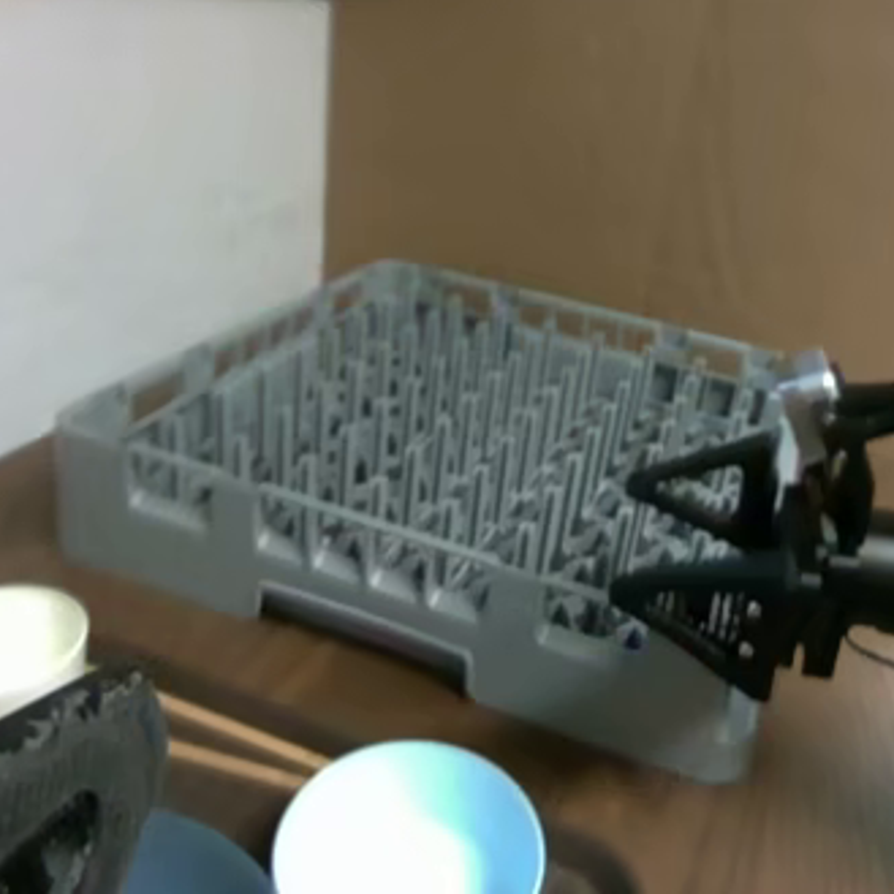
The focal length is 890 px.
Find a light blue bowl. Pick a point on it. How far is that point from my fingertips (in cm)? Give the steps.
Where the fingertips would meet: pixel (560, 719), depth: about 9.5 cm
Light blue bowl: pixel (408, 821), depth: about 45.0 cm
Ahead = object depth - fingertip depth = 45.0 - 9.5 = 35.5 cm
Right of the fingertips: about -8.1 cm
Down from the fingertips: about 17.9 cm
Total distance = sqrt(ahead^2 + right^2 + down^2) = sqrt(35.5^2 + (-8.1)^2 + 17.9^2) = 40.6 cm
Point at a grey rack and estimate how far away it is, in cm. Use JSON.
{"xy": [360, 463], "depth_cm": 69.7}
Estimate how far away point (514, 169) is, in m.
0.974
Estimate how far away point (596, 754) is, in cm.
52.7
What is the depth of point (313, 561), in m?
0.550
